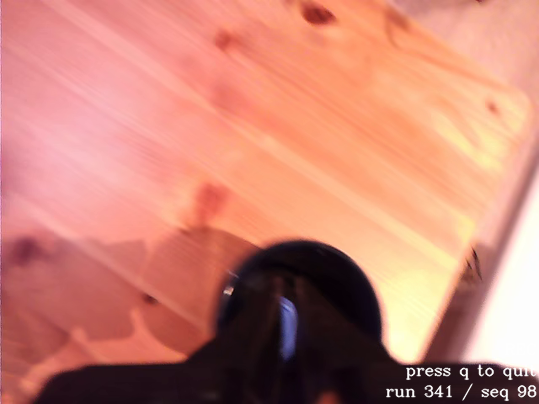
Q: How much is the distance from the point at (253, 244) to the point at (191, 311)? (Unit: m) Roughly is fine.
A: 0.06
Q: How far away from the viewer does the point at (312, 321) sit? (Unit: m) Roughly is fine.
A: 0.10
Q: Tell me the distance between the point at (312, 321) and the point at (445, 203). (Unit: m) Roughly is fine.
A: 0.26
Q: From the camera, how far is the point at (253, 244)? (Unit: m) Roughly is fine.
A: 0.28
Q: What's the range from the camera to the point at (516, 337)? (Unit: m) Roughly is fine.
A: 0.29
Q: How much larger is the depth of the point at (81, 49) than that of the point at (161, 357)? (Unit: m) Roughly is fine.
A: 0.05
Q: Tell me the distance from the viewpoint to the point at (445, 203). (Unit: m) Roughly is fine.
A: 0.31
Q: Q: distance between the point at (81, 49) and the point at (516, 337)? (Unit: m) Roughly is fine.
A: 0.40
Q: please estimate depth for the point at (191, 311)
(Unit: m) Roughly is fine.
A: 0.27
